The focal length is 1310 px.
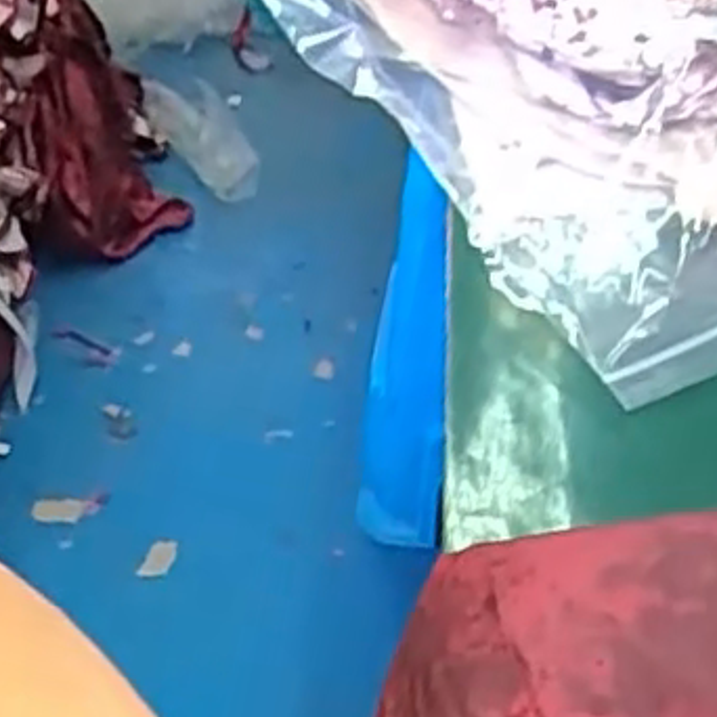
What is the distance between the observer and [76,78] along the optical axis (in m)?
1.865

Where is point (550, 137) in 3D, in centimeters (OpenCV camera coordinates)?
(9.8, -11.2, 67.4)

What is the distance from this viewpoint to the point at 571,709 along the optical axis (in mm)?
403

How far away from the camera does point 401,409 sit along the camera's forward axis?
1.425 metres

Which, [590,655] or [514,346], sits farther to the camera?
[514,346]

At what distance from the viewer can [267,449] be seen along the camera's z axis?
64.40 inches

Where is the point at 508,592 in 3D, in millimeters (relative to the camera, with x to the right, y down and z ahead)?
(51, 80, 438)

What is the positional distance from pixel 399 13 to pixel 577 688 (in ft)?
1.463

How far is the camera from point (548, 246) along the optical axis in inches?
23.62

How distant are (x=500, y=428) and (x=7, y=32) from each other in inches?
54.69

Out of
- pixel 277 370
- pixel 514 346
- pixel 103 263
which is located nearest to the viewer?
pixel 514 346

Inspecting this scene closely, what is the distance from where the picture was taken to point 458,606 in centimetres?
44.1

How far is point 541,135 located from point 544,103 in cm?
1.6

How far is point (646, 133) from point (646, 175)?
31 millimetres

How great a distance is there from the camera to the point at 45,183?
176.7cm

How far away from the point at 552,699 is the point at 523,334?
0.201 m

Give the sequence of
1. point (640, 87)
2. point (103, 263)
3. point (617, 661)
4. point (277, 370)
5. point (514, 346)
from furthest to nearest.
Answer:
point (103, 263) → point (277, 370) → point (640, 87) → point (514, 346) → point (617, 661)

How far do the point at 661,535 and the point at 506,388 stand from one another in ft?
0.383

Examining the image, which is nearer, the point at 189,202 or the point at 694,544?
the point at 694,544

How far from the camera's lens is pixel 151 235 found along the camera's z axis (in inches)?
75.97

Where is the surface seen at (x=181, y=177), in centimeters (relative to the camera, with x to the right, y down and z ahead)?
(-27.0, -27.6, 208.6)

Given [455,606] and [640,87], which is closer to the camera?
[455,606]

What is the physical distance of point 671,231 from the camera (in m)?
0.566
